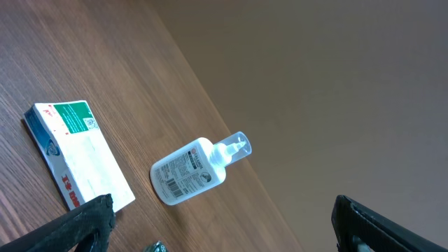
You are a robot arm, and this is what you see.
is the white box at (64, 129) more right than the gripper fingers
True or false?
False

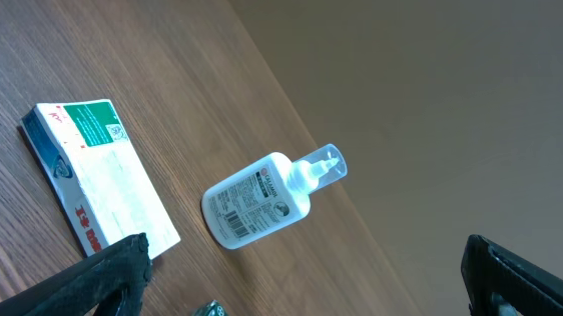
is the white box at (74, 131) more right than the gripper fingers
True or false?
False

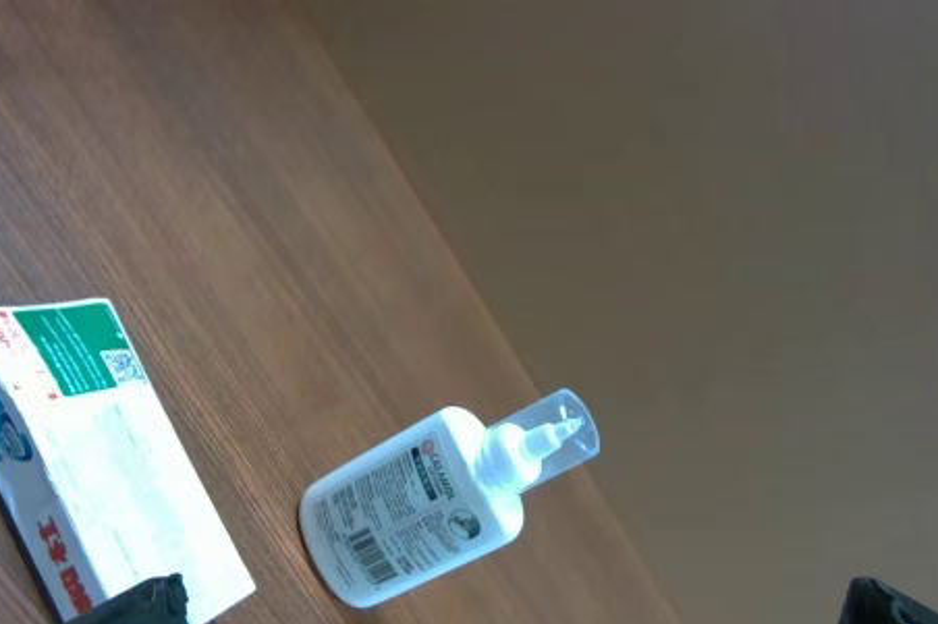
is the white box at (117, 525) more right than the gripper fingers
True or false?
False

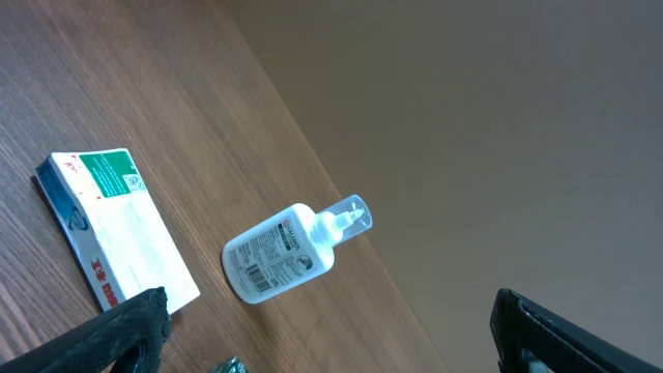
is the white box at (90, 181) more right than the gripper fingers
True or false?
False

